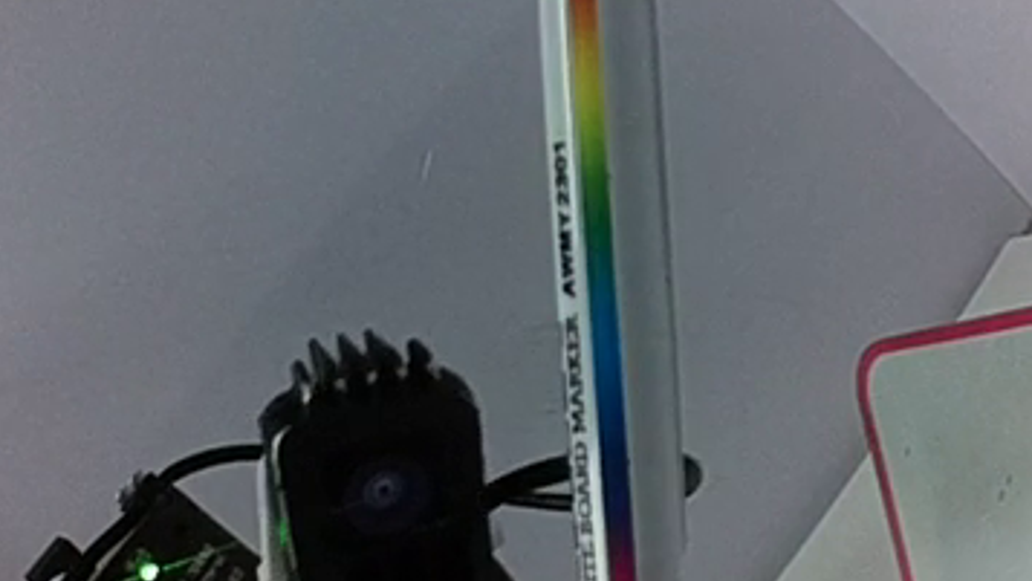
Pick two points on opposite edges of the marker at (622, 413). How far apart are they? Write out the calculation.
Real size ≈ 1.0 cm
Edge pixels: (569, 416), (678, 410)
Apparent size = √((678 − 569)² + (416 − 410)²) = 109 px
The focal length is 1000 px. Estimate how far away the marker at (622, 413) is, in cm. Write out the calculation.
Distance = focal length × real size / apparent size = 1000 × 1.0 / 109 = 9.2 cm
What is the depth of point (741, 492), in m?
0.851
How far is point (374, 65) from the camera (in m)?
0.791
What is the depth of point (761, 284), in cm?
88.1
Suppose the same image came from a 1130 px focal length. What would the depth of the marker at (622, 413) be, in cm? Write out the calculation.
Distance = focal length × real size / apparent size = 1130 × 1.0 / 109 = 10.4 cm
